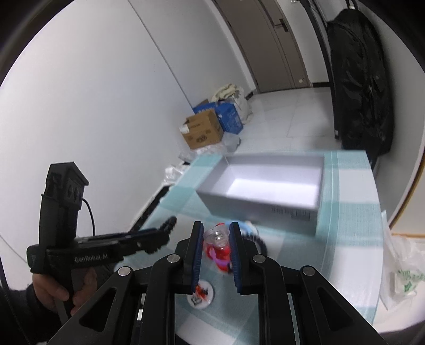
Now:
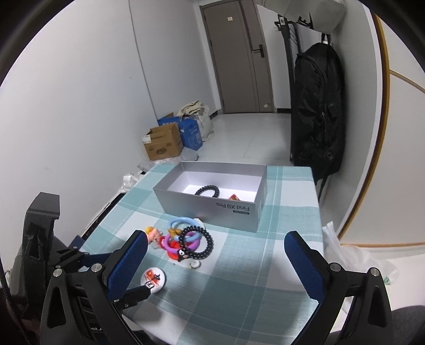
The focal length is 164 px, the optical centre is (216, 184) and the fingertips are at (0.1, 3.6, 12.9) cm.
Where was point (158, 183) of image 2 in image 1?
[201, 183]
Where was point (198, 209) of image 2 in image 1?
[248, 211]
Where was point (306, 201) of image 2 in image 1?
[367, 195]
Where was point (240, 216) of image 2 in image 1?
[298, 220]
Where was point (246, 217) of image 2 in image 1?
[306, 222]
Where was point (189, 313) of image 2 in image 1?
[238, 330]
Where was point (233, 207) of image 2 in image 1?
[291, 213]
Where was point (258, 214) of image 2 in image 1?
[317, 215]
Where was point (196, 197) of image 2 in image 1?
[248, 202]
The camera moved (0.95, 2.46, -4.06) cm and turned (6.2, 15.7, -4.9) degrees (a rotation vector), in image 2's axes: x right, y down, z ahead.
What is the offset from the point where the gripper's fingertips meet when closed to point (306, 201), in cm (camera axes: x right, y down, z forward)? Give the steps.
Same point in image 1: (367, 195)
Lens distortion: too large to triangulate
Depth ≈ 26.4 cm
Right of the camera ≈ 16.4 cm
Down from the camera ≈ 3.1 cm
From the fingertips = (right, down, depth) - fingertips = (16.4, 3.1, 26.4) - (0.1, 3.6, 12.9) = (16.3, -0.5, 13.5) cm
Would the fingertips close on that exact spot? no
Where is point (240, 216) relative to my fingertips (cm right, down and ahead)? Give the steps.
Same point in image 1: (298, 220)
Lens distortion: too large to triangulate
Depth ≈ 22.8 cm
Right of the camera = (x - centre x) × depth / focal length = (240 - 216) × 22.8 / 164 = 3.3 cm
Down from the camera = (y - centre y) × depth / focal length = (216 - 184) × 22.8 / 164 = 4.4 cm
From the fingertips = (right, down, depth) - fingertips = (3.3, 4.4, 22.8) - (0.1, 3.6, 12.9) = (3.2, 0.8, 9.9) cm
Would the fingertips close on that exact spot? no
